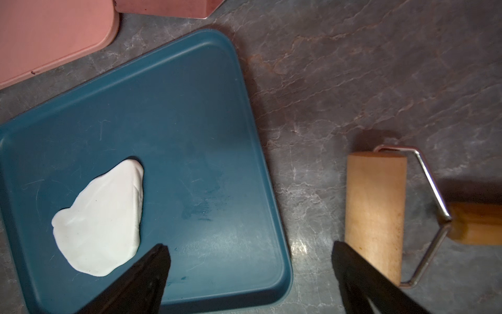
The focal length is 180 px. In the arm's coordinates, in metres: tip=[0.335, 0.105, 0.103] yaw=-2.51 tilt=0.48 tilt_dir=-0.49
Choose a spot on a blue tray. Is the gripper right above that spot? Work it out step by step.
Blue tray: pixel (164, 110)
Where the gripper would land: (267, 203)
Gap right in the picture ≈ -0.117 m
Gap up in the picture ≈ 0.093 m
Picture right, in the arm's axes = (cos(yaw), sin(yaw)) = (cos(-2.51), sin(-2.51)) = (-0.807, -0.590)
Picture up, in the arm's axes = (-sin(yaw), cos(yaw)) = (0.590, -0.807)
Move = gap right × picture right + gap up × picture up = -0.117 × (-0.807, -0.590) + 0.093 × (0.590, -0.807) = (0.149, -0.006) m
New position = tip + move = (0.335, 0.105) + (0.149, -0.006) = (0.484, 0.099) m
Distance to move = √(0.149² + (-0.006)²) = 0.149 m
Lined up (within 0.02 m)? 0.149 ≥ 0.02, so no
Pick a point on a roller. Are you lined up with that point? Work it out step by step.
Roller: pixel (384, 162)
Where the gripper would land: (267, 203)
Gap right in the picture ≈ 0.088 m
Gap up in the picture ≈ 0.044 m
Picture right, in the arm's axes = (cos(yaw), sin(yaw)) = (cos(-2.51), sin(-2.51)) = (-0.807, -0.590)
Picture up, in the arm's axes = (-sin(yaw), cos(yaw)) = (0.590, -0.807)
Move = gap right × picture right + gap up × picture up = 0.088 × (-0.807, -0.590) + 0.044 × (0.590, -0.807) = (-0.045, -0.087) m
New position = tip + move = (0.335, 0.105) + (-0.045, -0.087) = (0.290, 0.018) m
Distance to move = √((-0.045)² + (-0.087)²) = 0.098 m
Lined up (within 0.02 m)? 0.098 ≥ 0.02, so no
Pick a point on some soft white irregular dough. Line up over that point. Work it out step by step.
Soft white irregular dough: pixel (96, 228)
Where the gripper would land: (267, 203)
Gap right in the picture ≈ -0.210 m
Gap up in the picture ≈ -0.041 m
Picture right, in the arm's axes = (cos(yaw), sin(yaw)) = (cos(-2.51), sin(-2.51)) = (-0.807, -0.590)
Picture up, in the arm's axes = (-sin(yaw), cos(yaw)) = (0.590, -0.807)
Move = gap right × picture right + gap up × picture up = -0.210 × (-0.807, -0.590) + (-0.041) × (0.590, -0.807) = (0.145, 0.157) m
New position = tip + move = (0.335, 0.105) + (0.145, 0.157) = (0.480, 0.262) m
Distance to move = √(0.145² + 0.157²) = 0.214 m
Lined up before the move (within 0.02 m)? 0.214 ≥ 0.02, so no
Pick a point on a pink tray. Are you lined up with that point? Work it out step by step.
Pink tray: pixel (51, 32)
Where the gripper would land: (267, 203)
Gap right in the picture ≈ -0.281 m
Gap up in the picture ≈ 0.192 m
Picture right, in the arm's axes = (cos(yaw), sin(yaw)) = (cos(-2.51), sin(-2.51)) = (-0.807, -0.590)
Picture up, in the arm's axes = (-sin(yaw), cos(yaw)) = (0.590, -0.807)
Move = gap right × picture right + gap up × picture up = -0.281 × (-0.807, -0.590) + 0.192 × (0.590, -0.807) = (0.340, 0.011) m
New position = tip + move = (0.335, 0.105) + (0.340, 0.011) = (0.675, 0.116) m
Distance to move = √(0.340² + 0.011²) = 0.340 m
Lined up (within 0.02 m)? 0.340 ≥ 0.02, so no
